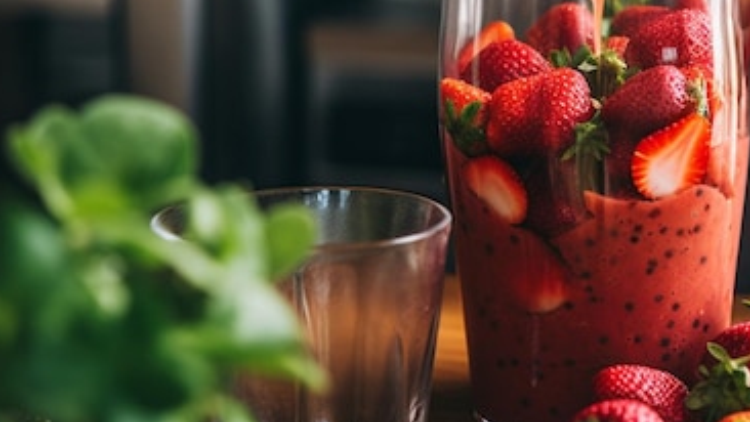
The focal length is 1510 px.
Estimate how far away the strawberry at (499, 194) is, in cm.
72.7
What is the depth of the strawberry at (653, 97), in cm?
70.2
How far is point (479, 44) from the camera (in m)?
0.772
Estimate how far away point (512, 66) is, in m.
0.744
